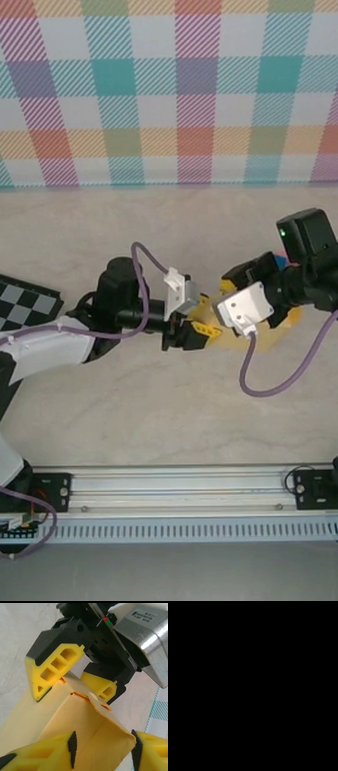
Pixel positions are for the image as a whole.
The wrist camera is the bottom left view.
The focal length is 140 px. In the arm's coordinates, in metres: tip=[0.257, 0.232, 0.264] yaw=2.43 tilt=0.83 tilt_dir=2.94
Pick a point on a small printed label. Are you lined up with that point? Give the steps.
Small printed label: at (147, 615)
Where the gripper would land if it went straight down: (103, 739)
Gap right in the image ≈ 0.010 m
Gap up in the image ≈ 0.076 m
Image right, in the arm's axes = (cos(yaw), sin(yaw)) = (cos(2.43), sin(2.43)) = (-0.757, 0.653)
Image up, in the arm's axes = (-sin(yaw), cos(yaw)) = (-0.653, -0.757)
Move = gap right × image right + gap up × image up = 0.010 × (-0.757, 0.653) + 0.076 × (-0.653, -0.757) = (-0.057, -0.051) m
Goal = tip + move = (0.257, 0.232) + (-0.057, -0.051) = (0.200, 0.181) m
Distance to move = √((-0.057)² + (-0.051)²) = 0.076 m
Lined up (within 0.02 m)? 0.076 ≥ 0.02, so no
